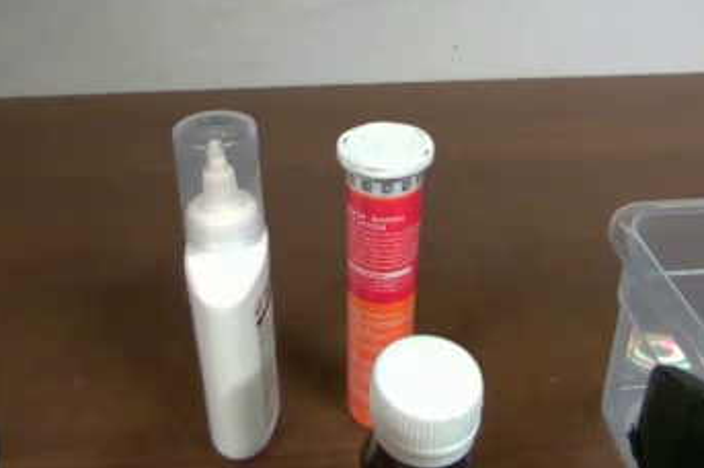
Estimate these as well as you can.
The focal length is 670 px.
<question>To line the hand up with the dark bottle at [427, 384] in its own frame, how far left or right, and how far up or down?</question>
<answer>2.9cm right, 5.6cm down</answer>
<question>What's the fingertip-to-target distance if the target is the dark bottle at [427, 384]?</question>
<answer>8.8cm</answer>
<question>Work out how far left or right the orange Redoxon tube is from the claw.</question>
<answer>2.3cm right</answer>
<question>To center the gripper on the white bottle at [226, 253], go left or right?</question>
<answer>left</answer>
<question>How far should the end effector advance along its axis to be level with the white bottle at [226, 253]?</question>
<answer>13.5cm</answer>
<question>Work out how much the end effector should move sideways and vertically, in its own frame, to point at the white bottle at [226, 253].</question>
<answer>3.4cm left, 6.2cm down</answer>
